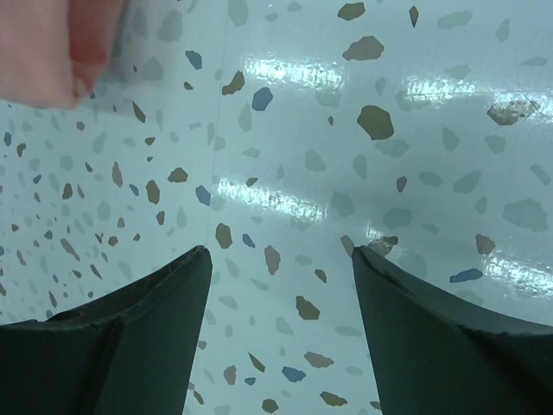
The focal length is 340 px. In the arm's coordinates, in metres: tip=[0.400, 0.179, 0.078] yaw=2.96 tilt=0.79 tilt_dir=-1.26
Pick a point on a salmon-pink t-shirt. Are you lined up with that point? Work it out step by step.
Salmon-pink t-shirt: pixel (52, 47)
Going straight down, the gripper lands at: (328, 222)
Offset right in the image ≈ -0.143 m
Offset up in the image ≈ 0.101 m
Image right, in the arm's axes = (cos(yaw), sin(yaw)) = (cos(2.96), sin(2.96)) = (-0.984, 0.181)
Image up, in the arm's axes = (-sin(yaw), cos(yaw)) = (-0.181, -0.984)
Move = offset right × image right + offset up × image up = -0.143 × (-0.984, 0.181) + 0.101 × (-0.181, -0.984) = (0.122, -0.125) m
New position = tip + move = (0.400, 0.179) + (0.122, -0.125) = (0.522, 0.054) m
Distance to move = √(0.122² + (-0.125)²) = 0.175 m
Lined up (within 0.02 m)? 0.175 ≥ 0.02, so no
